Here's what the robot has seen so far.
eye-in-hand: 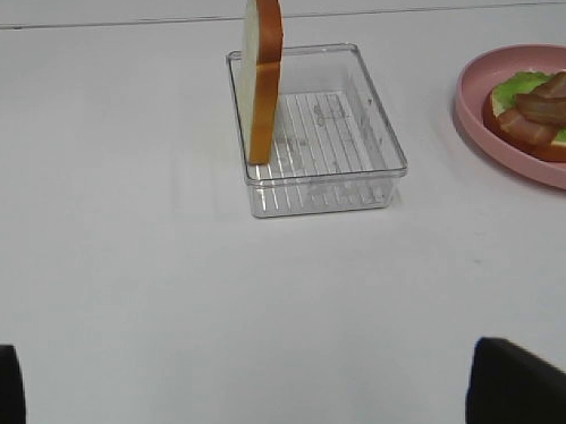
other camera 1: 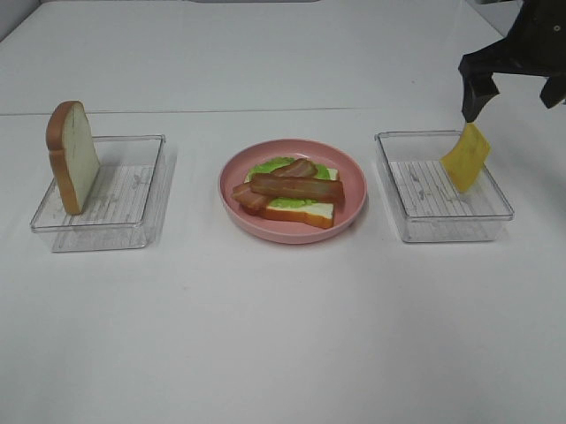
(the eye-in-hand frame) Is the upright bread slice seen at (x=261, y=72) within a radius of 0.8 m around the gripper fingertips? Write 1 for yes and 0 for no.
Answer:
1
